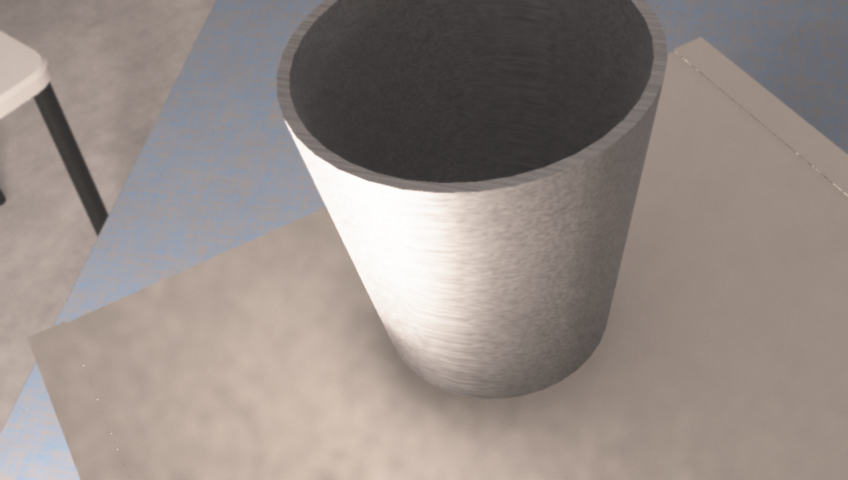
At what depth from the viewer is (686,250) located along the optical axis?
346mm

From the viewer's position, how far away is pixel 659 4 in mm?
1136

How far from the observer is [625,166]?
0.856ft

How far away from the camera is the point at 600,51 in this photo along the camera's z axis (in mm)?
300

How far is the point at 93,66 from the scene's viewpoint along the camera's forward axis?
2308 millimetres

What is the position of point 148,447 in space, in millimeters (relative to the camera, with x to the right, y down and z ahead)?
(-74, 56, 320)

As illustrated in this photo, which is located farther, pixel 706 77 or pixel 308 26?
pixel 706 77

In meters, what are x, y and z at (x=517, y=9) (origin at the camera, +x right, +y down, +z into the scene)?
(0.024, -0.060, 0.310)

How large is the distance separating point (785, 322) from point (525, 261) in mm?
97

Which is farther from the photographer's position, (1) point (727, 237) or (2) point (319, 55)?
(1) point (727, 237)

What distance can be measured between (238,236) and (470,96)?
680mm

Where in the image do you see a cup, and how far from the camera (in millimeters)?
[477, 114], 332 millimeters

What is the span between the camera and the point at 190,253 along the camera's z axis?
97.9 centimetres

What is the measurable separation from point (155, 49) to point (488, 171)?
2.08 metres

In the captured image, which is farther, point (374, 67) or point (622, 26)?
point (374, 67)

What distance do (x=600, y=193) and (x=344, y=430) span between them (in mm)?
103

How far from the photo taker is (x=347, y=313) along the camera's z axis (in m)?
0.34

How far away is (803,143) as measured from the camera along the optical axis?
370mm
